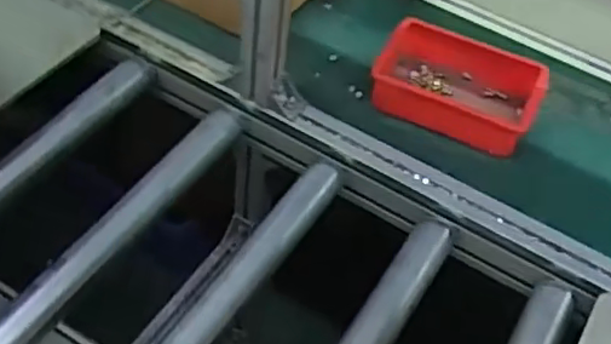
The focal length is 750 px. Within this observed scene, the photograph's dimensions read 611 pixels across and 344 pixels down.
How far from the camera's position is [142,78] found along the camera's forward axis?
3.343ft

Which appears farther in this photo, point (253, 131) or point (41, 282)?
point (253, 131)

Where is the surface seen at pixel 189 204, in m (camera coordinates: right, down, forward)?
(-0.227, 0.063, 1.465)

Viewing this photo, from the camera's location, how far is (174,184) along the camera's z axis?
878mm

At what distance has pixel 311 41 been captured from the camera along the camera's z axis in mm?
1032

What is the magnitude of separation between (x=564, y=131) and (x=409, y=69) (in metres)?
0.212

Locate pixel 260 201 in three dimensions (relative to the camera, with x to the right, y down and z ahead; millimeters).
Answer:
(-64, 42, 1073)

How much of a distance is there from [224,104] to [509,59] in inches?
14.61

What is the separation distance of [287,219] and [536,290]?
291 millimetres

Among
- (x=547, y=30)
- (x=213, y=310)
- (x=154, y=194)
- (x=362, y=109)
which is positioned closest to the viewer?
(x=213, y=310)

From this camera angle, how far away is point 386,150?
0.926 meters

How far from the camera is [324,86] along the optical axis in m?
0.984

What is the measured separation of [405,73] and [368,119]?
0.306ft

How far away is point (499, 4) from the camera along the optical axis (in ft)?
3.709

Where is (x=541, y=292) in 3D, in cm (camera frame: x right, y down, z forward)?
(26.2, 13.4, 83.0)

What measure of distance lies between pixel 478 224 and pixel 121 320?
2.521ft

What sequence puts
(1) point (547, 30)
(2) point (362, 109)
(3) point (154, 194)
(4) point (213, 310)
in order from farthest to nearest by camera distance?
1. (1) point (547, 30)
2. (2) point (362, 109)
3. (3) point (154, 194)
4. (4) point (213, 310)

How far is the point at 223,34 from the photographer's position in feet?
3.371

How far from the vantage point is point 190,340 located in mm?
744

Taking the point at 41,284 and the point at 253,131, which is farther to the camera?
the point at 253,131

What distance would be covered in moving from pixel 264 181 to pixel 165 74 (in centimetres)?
19.9

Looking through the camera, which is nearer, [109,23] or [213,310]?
[213,310]

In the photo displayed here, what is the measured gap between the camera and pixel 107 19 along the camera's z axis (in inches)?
40.92
